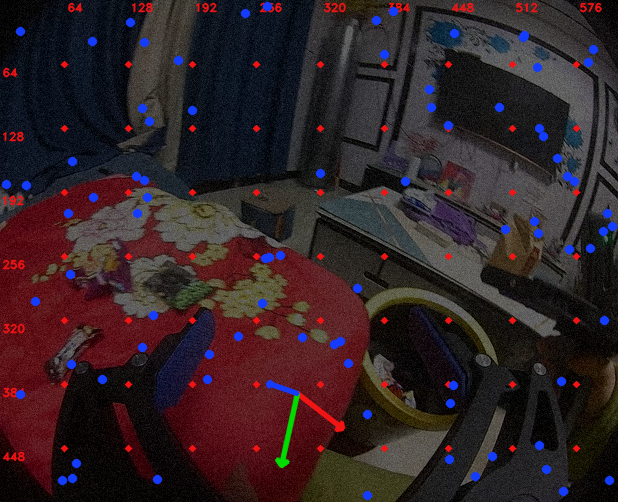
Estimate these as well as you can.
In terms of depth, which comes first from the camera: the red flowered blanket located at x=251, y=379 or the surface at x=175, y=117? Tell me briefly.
It looks like the red flowered blanket located at x=251, y=379 is nearer.
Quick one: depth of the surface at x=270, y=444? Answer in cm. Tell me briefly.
Depth: 12.3 centimetres.
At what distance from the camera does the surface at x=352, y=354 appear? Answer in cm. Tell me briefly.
About 21.9 centimetres from the camera.
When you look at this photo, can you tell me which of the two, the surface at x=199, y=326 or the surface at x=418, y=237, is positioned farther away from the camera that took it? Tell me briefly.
The surface at x=418, y=237 is farther.
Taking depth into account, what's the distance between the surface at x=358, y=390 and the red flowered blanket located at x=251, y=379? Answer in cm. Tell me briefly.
About 20.2 centimetres apart.
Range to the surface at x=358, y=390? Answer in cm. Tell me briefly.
Maybe 29.2 centimetres.
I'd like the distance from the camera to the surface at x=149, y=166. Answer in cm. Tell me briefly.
87.3 centimetres.
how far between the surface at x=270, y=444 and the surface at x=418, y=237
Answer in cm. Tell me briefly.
Just about 86.0 centimetres.
